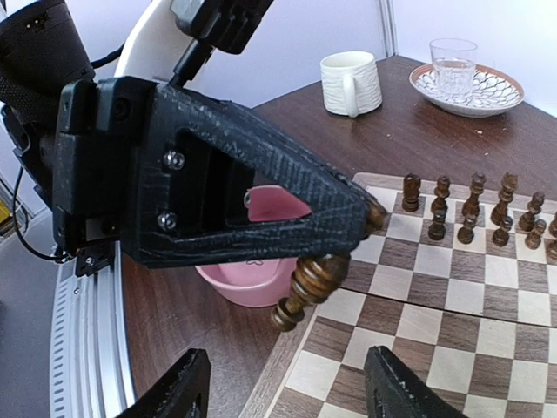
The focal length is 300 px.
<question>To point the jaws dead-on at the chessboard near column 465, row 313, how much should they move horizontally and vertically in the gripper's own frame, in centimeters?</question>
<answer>13.2 to the right; 5.6 down</answer>
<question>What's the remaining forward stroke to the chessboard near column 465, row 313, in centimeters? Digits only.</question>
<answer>7.1</answer>
